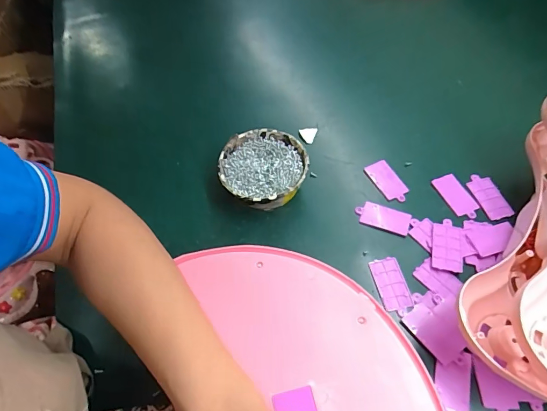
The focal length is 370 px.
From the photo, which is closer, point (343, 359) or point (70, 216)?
point (70, 216)

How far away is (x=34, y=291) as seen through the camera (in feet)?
2.126

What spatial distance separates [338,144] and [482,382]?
34.7cm

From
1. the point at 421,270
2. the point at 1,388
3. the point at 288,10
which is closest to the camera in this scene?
the point at 1,388

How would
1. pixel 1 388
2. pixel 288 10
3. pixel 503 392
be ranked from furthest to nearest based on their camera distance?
pixel 288 10 → pixel 503 392 → pixel 1 388

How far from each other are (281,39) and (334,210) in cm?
66.2

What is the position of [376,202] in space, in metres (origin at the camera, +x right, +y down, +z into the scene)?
(0.138, -0.004, 0.497)

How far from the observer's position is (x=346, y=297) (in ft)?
1.140

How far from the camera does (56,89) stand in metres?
0.620

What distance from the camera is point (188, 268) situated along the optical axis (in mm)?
370

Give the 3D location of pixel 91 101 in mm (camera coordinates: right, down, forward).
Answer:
(-306, -174, 617)

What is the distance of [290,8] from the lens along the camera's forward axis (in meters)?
0.840

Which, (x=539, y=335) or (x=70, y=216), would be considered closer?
(x=70, y=216)

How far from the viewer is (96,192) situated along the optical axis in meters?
0.322

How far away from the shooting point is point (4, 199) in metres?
0.237

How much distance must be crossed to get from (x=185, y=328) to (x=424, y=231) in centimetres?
31.8

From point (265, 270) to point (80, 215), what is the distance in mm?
174

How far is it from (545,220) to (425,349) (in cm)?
17.9

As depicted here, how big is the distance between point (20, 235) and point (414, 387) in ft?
1.041

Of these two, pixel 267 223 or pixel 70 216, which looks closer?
pixel 70 216

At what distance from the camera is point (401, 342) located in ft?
1.063

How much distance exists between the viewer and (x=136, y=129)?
0.593 meters

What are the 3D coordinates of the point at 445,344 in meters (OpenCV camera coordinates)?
(0.180, 0.145, 0.388)
